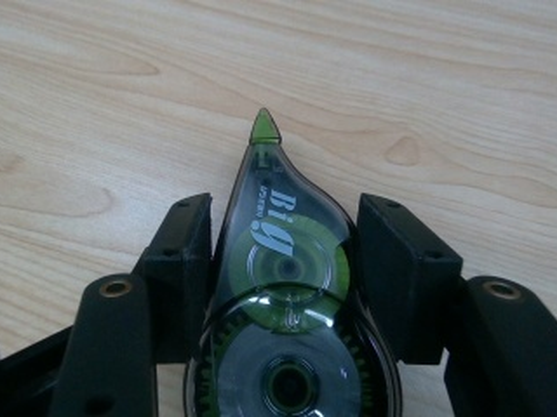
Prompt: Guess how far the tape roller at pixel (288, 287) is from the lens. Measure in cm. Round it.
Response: 8

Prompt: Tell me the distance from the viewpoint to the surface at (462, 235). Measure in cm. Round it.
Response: 13

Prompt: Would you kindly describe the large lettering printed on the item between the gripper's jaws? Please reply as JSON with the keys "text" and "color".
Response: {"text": "Big", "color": "white"}

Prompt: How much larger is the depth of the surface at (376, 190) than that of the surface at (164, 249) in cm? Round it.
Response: 6

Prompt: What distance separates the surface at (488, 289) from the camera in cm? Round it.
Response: 7

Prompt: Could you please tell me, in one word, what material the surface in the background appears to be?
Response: Wood

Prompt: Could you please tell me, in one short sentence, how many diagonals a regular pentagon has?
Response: A regular pentagon has five diagonals.

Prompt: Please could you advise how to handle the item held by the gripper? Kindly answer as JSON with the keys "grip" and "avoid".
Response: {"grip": "hold the sides of the case gently but firmly", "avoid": "squeezing hard enough to crack the plastic or pressing on the pointed tip"}

